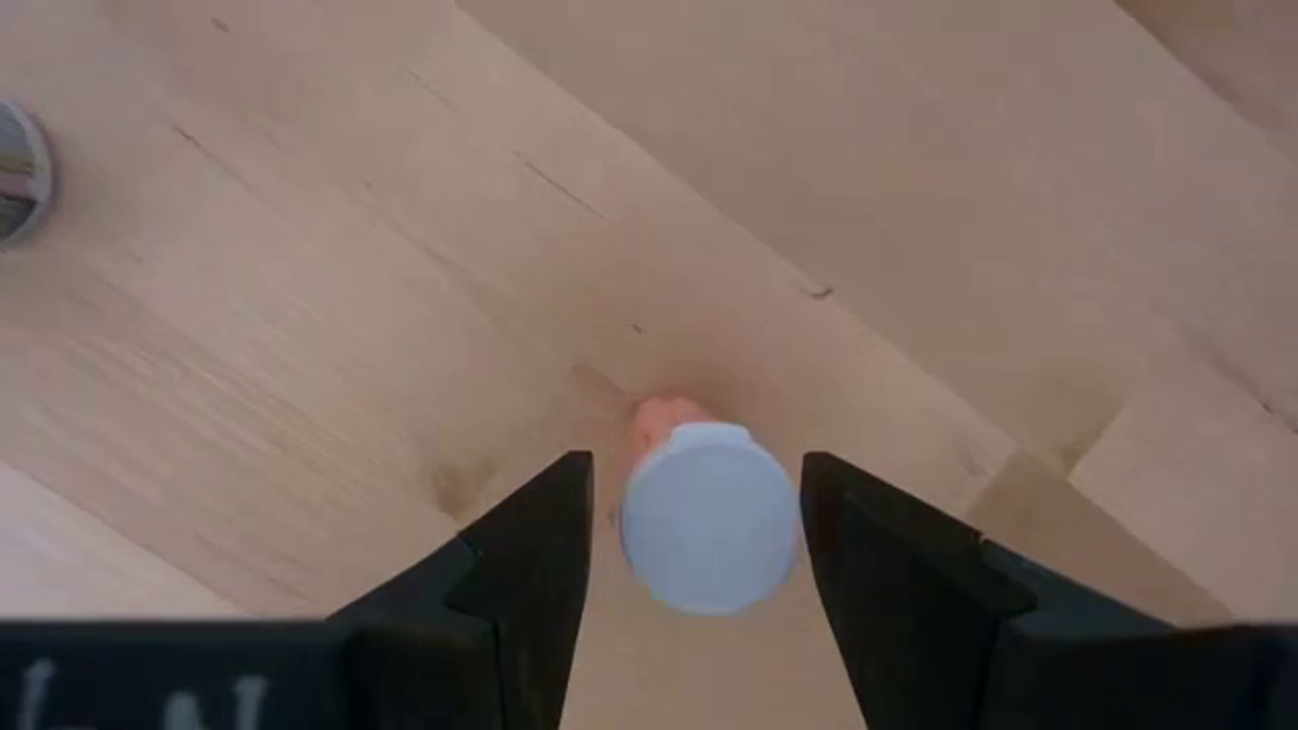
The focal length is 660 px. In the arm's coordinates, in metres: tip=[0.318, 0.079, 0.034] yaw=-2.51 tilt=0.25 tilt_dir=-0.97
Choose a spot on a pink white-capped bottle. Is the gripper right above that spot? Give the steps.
Pink white-capped bottle: at (706, 516)
Going straight down, the gripper lands at: (708, 477)
Offset right in the image ≈ -0.003 m
Offset up in the image ≈ -0.002 m
Image right, in the arm's axes = (cos(yaw), sin(yaw)) = (cos(-2.51), sin(-2.51)) = (-0.807, -0.590)
Image up, in the arm's axes = (-sin(yaw), cos(yaw)) = (0.590, -0.807)
Move = offset right × image right + offset up × image up = -0.003 × (-0.807, -0.590) + (-0.002) × (0.590, -0.807) = (0.001, 0.003) m
New position = tip + move = (0.318, 0.079) + (0.001, 0.003) = (0.319, 0.082) m
Length of the move = √(0.001² + 0.003²) = 0.003 m
Lined up (within 0.02 m)? 0.003 < 0.02, so yes
